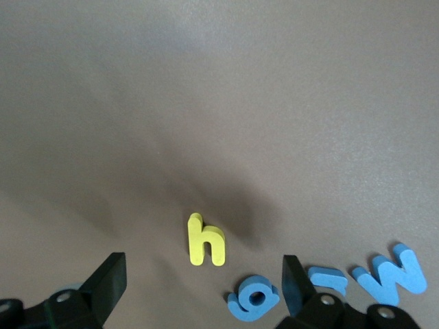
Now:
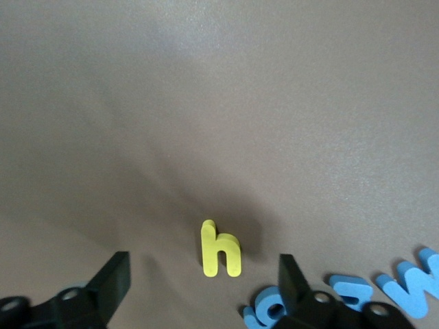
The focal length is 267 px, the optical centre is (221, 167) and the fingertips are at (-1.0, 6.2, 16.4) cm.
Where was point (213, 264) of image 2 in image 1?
[199, 254]
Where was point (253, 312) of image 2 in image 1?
[236, 299]
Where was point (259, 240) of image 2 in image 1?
[243, 233]
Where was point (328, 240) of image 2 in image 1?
[307, 234]
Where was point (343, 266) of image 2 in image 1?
[322, 258]
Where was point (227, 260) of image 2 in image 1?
[212, 250]
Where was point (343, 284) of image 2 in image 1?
[321, 275]
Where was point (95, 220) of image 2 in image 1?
[91, 212]
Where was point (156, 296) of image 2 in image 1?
[146, 282]
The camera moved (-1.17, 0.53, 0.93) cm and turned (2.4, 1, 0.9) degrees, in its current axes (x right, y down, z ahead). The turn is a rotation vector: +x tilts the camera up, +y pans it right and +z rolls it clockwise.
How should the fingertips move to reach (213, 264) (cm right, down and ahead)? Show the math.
In image 1: (199, 254)
Lens distortion: small
Corrected for the turn = (199, 254) rotated by (-2.4, -1, -0.9) degrees = (195, 267)
Disparity in x = 195 − 213 = -18 px
Pixels from centre = 195 − 221 = -26 px
Depth = (focal length × move right − pixels from centre × move ahead) / disparity = (267 × (-1.17) − (-26) × 0.93) / (-18) = (-312.39 − (-24.18)) / (-18) = -288.21 / (-18) = 16.0 cm
Right of the camera = (x − centre x) × depth / focal length = (213 − 221) × 16.0 / 267 = -0.5 cm
Down from the camera = (y − centre y) × depth / focal length = (264 − 167) × 16.0 / 267 = 5.8 cm
From the fingertips = (right, down, depth) − fingertips = (-0.5, 5.8, 16.0) − (-1.0, 6.2, 16.4) = (0.5, -0.4, -0.4) cm
Would the fingertips close on that exact spot? yes
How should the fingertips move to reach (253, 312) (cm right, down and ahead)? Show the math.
In image 1: (236, 299)
Lens distortion: small
Corrected for the turn = (236, 299) rotated by (-2.4, -1, -0.9) degrees = (234, 313)
Disparity in x = 234 − 253 = -19 px
Pixels from centre = 234 − 221 = 13 px
Depth = (focal length × move right − pixels from centre × move ahead) / disparity = (267 × (-1.17) − 13 × 0.93) / (-19) = (-312.39 − 12.09) / (-19) = -324.48 / (-19) = 17.1 cm
Right of the camera = (x − centre x) × depth / focal length = (253 − 221) × 17.1 / 267 = 2.0 cm
Down from the camera = (y − centre y) × depth / focal length = (312 − 167) × 17.1 / 267 = 9.3 cm
From the fingertips = (right, down, depth) − fingertips = (2.0, 9.3, 17.1) − (-1.0, 6.2, 16.4) = (3.0, 3.1, 0.7) cm
Would the fingertips close on that exact spot? no
